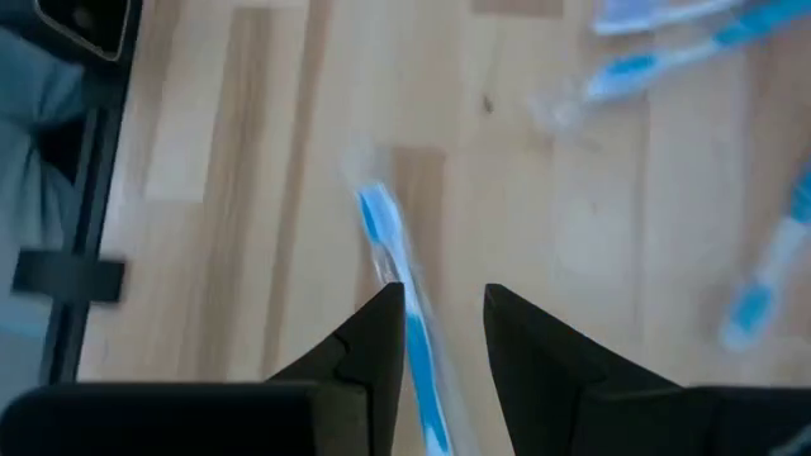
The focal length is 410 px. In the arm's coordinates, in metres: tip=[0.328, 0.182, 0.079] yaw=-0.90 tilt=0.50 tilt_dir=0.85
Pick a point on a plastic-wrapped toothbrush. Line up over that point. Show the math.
Plastic-wrapped toothbrush: at (646, 20)
Where the gripper would land: (446, 293)
Error right in the image ≈ 0.096 m
Error up in the image ≈ 0.126 m
Image right, in the arm's axes = (cos(yaw), sin(yaw)) = (cos(-0.90), sin(-0.90)) = (0.622, -0.783)
Image up, in the arm's axes = (-sin(yaw), cos(yaw)) = (0.783, 0.622)
Move = error right × image right + error up × image up = 0.096 × (0.622, -0.783) + 0.126 × (0.783, 0.622) = (0.158, 0.003) m
New position = tip + move = (0.328, 0.182) + (0.158, 0.003) = (0.486, 0.185) m
Length of the move = √(0.158² + 0.003²) = 0.158 m
Lined up already (within 0.02 m)? 0.158 ≥ 0.02, so no
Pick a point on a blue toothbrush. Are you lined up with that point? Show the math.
Blue toothbrush: at (626, 76)
Where the gripper would land: (446, 293)
Error right in the image ≈ 0.086 m
Error up in the image ≈ 0.100 m
Image right, in the arm's axes = (cos(yaw), sin(yaw)) = (cos(-0.90), sin(-0.90)) = (0.622, -0.783)
Image up, in the arm's axes = (-sin(yaw), cos(yaw)) = (0.783, 0.622)
Move = error right × image right + error up × image up = 0.086 × (0.622, -0.783) + 0.100 × (0.783, 0.622) = (0.132, -0.005) m
New position = tip + move = (0.328, 0.182) + (0.132, -0.005) = (0.460, 0.177) m
Length of the move = √(0.132² + (-0.005)²) = 0.132 m
Lined up (within 0.02 m)? 0.132 ≥ 0.02, so no
